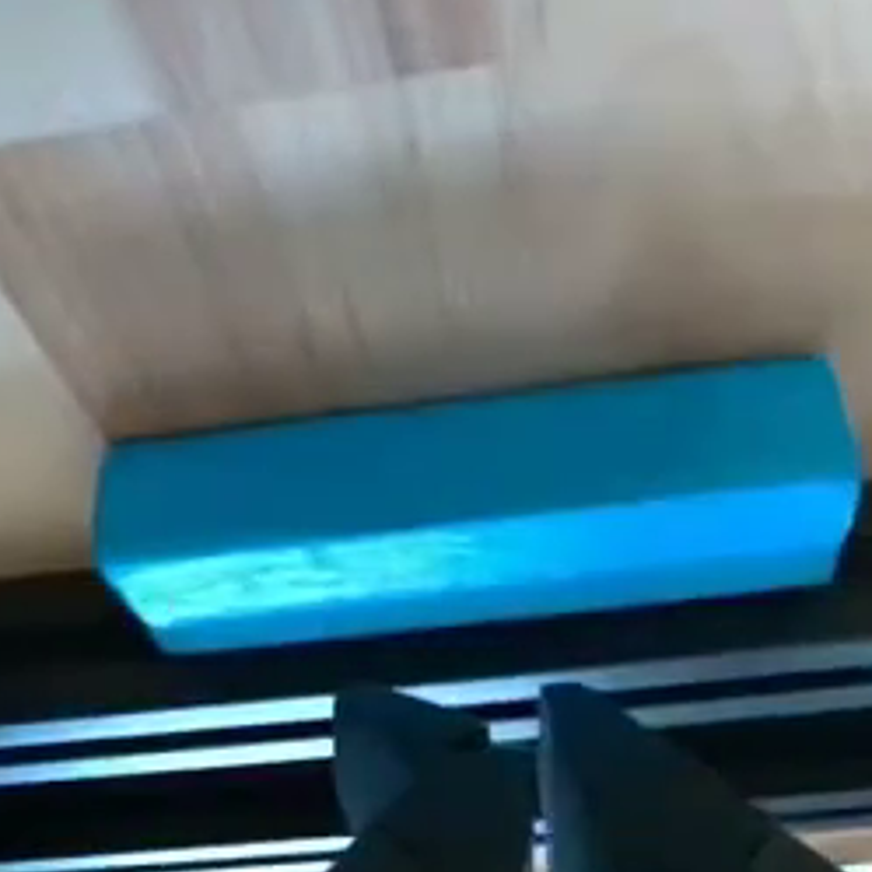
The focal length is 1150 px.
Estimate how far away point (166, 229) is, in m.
0.103
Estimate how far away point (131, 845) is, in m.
0.160
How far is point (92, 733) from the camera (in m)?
0.135
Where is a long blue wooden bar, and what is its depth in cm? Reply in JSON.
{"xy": [478, 506], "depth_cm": 11.2}
